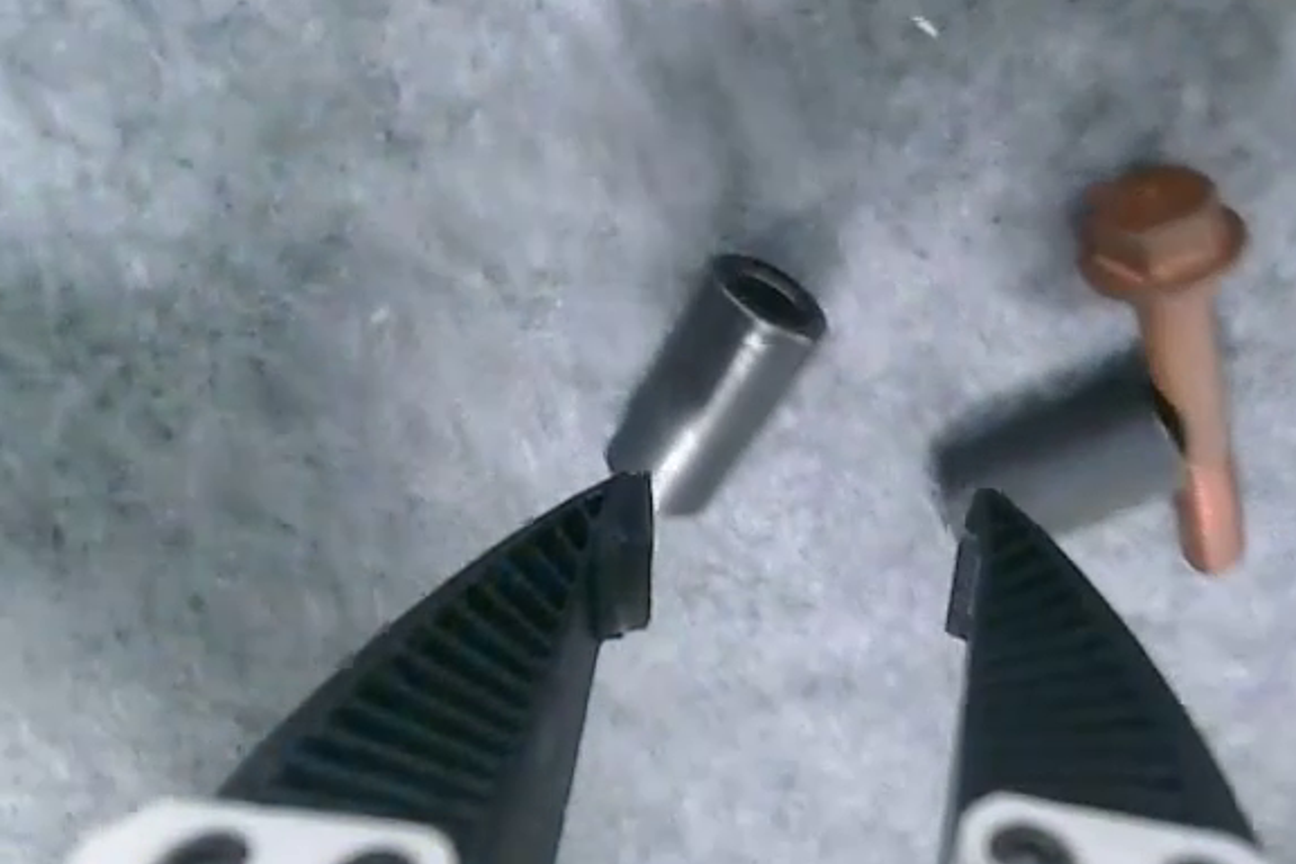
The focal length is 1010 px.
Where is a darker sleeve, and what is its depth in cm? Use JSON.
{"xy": [1072, 448], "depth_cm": 14.6}
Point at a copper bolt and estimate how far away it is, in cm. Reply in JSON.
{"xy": [1180, 334], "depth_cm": 13.9}
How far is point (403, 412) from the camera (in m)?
0.15
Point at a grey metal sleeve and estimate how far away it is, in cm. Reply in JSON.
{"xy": [718, 381], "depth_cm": 13.4}
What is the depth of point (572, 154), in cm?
13.3
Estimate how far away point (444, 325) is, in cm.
14.4
